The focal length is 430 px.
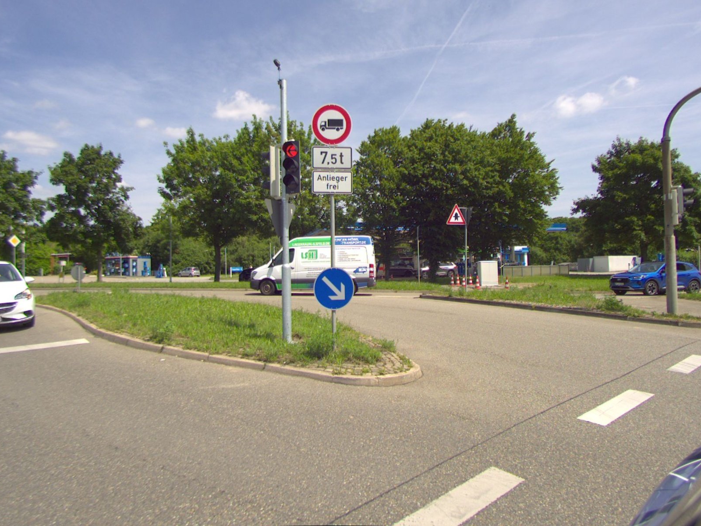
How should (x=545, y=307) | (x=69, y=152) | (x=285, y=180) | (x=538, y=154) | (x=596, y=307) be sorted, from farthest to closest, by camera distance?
(x=69, y=152) > (x=538, y=154) > (x=545, y=307) > (x=596, y=307) > (x=285, y=180)

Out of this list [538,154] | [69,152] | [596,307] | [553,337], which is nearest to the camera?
[553,337]

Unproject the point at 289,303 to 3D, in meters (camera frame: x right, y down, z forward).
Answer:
(-1.03, 0.66, 7.31)

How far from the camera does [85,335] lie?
808 cm

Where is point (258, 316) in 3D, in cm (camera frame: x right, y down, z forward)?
(-205, 115, 962)

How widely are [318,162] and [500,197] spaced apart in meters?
30.0

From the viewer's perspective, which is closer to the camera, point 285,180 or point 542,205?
point 285,180

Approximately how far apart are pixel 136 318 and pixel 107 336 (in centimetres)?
75

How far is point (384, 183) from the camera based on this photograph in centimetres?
2978

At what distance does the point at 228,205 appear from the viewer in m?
29.0

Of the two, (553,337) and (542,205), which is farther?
(542,205)

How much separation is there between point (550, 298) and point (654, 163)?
99.0 feet

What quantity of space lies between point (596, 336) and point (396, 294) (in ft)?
34.1

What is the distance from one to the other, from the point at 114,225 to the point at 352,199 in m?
21.3

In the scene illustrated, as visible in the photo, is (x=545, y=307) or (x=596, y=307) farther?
(x=545, y=307)

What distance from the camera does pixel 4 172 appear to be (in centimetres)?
3709

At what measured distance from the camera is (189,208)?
3672 centimetres

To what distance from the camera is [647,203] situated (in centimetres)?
3721

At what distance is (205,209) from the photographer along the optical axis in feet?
109

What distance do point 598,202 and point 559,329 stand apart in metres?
36.0

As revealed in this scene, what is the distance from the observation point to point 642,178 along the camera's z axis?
3767 cm

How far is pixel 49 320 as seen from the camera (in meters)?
10.3

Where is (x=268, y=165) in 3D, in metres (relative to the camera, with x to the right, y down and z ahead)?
(-1.42, -1.62, 7.47)
